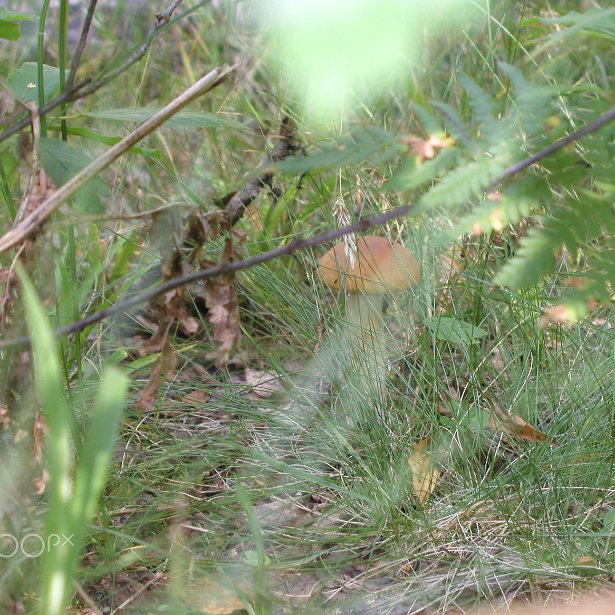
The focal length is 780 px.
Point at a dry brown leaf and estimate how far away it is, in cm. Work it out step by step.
Location: (224, 305)
Edge pixels: (221, 367), (231, 230)
Apparent span = √((231 − 221)² + (367 − 230)²) = 137 px
Actual span ≈ 9.3 cm
Depth = focal length × actual span ÷ apparent span = 780 × 9.3 ÷ 137 = 52.9 cm
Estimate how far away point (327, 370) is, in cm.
76.8
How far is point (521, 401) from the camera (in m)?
0.706
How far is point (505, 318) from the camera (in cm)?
77.1
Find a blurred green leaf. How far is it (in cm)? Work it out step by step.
Location: (171, 122)
Edge pixels: (83, 112), (243, 125)
Apparent span = √((243 − 83)² + (125 − 112)²) = 161 px
Actual span ≈ 11.2 cm
Depth = focal length × actual span ÷ apparent span = 780 × 11.2 ÷ 161 = 54.3 cm
